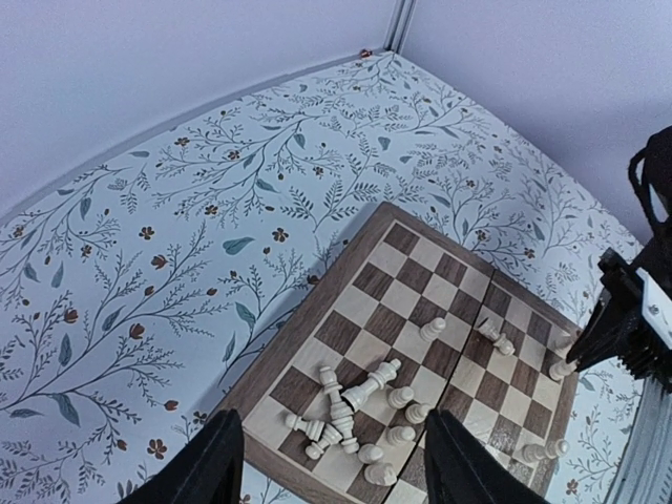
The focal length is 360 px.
Prompt: How far should the hand move laterally to line up with the board at <400, 277>, in m?
Response: 0.062 m right.

Prompt: How far should the hand move laterally to line up with the pawn at <431, 331>, in m?
Response: 0.084 m right.

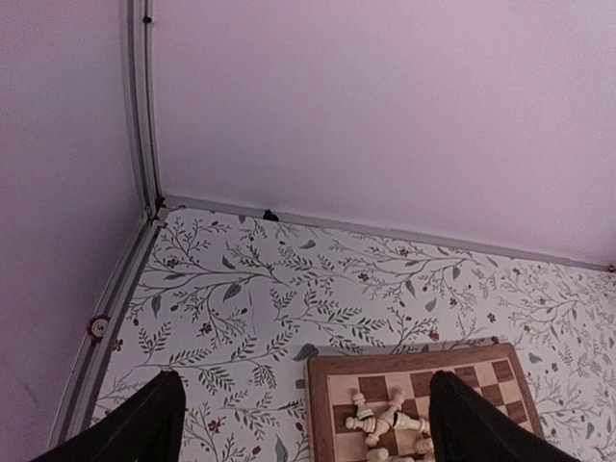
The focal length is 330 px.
Prompt: How far should the hand move laterally to line up with the board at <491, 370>, in m?
Response: 0.232 m right.

Prompt: How far should the hand move laterally to line up with the pawn at <369, 423>, in m?
Response: 0.060 m right.

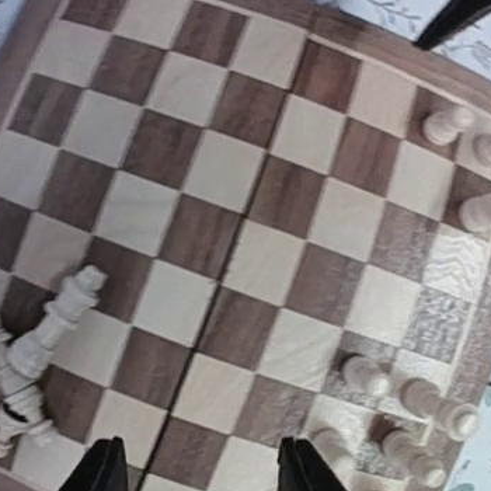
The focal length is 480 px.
Prompt: How far should the hand move laterally to line up with the board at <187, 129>, in m?
Response: 0.007 m left.

Prompt: How far should the hand move laterally to line up with the pawn at <444, 125>, in m?
Response: 0.109 m right.

